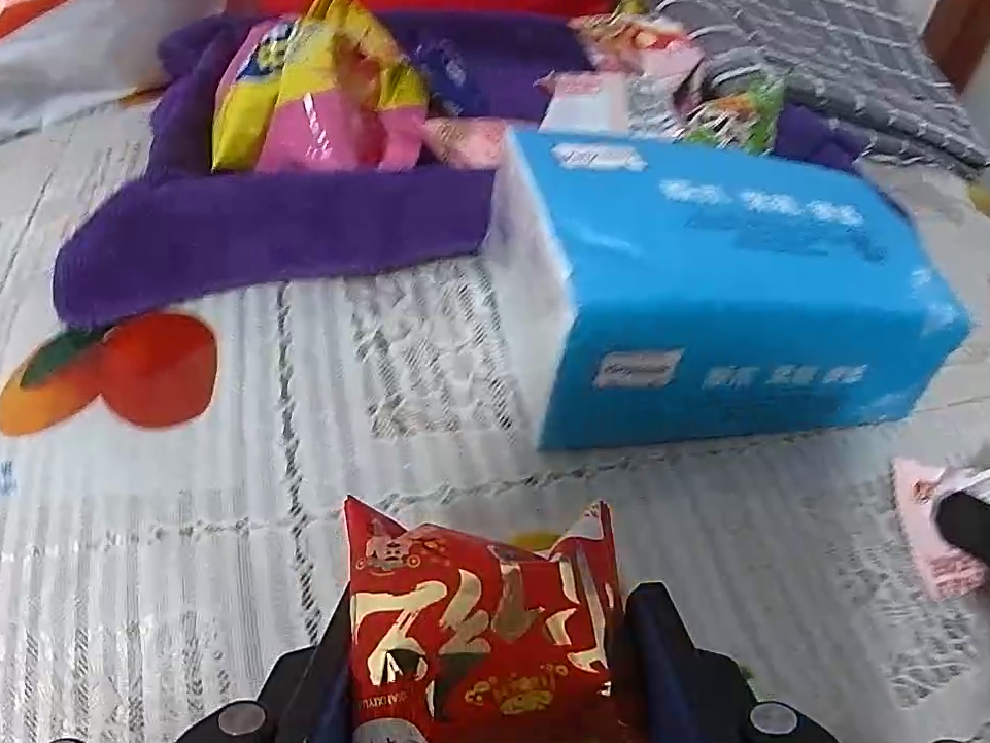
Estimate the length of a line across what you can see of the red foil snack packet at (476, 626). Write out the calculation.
Real span ≈ 4.0 cm
Edges: (352, 625), (613, 629)
Span in pixels = √((613 − 352)² + (629 − 625)²) = 261 px
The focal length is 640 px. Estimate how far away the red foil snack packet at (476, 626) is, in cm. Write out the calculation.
Distance from the camera = focal length × real span ÷ span in pixels = 640 × 4.0 ÷ 261 = 9.8 cm
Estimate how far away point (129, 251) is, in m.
0.178
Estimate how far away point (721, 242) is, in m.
0.159
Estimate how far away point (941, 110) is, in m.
0.397
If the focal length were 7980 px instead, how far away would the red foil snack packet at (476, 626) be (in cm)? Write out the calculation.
Distance from the camera = focal length × real span ÷ span in pixels = 7980 × 4.0 ÷ 261 = 122.3 cm
